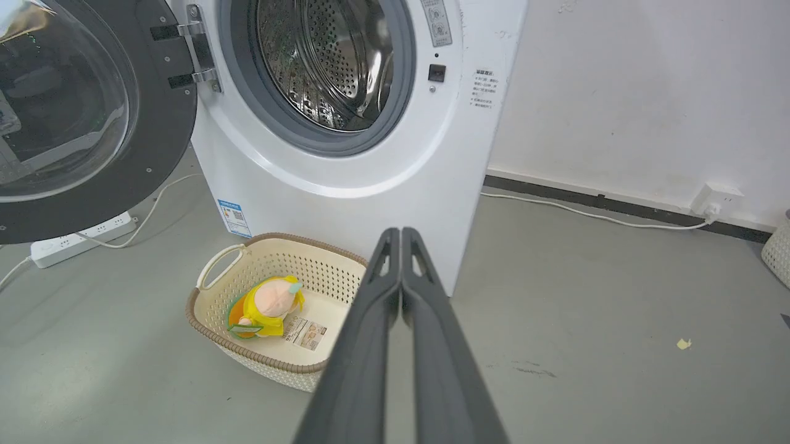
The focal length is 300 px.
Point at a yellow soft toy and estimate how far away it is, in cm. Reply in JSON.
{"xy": [273, 300], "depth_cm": 52.7}
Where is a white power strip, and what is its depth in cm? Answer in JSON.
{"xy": [53, 250], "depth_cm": 74.5}
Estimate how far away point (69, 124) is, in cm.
41.4
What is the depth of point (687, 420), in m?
0.509
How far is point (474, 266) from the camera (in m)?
0.792
